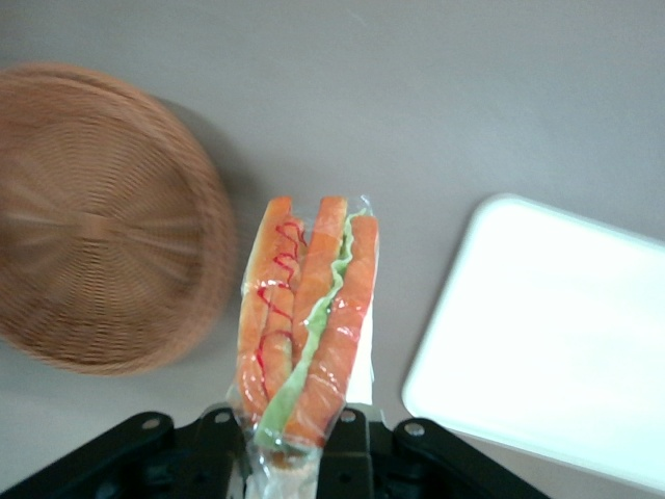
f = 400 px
Judge whether the surface at (170,184) lies more than 87 cm away from the camera. Write 1 for yes and 0 for no.
Answer: 0
Depth ordering question: the surface at (281,313) in front of the surface at (113,167) relative to the camera? Write 1 for yes and 0 for no.
Answer: 1
Compute the depth of the surface at (222,290) in camera coordinates. [centimeters]
Answer: 38.8
distance from camera to the surface at (131,184) (centimeters)?
Answer: 39.4
Let me know the depth of the surface at (166,336). [centimeters]
Answer: 40.4
Could you estimate how far the surface at (456,64) is from the camera (centimeters)?
Answer: 36.8
Please compute the straight-line distance between the surface at (281,313) and the surface at (166,336). [centimeters]
Answer: 31.2
Between the surface at (113,167) and the surface at (456,64), what's the distance (centimeters)?
Answer: 34.0
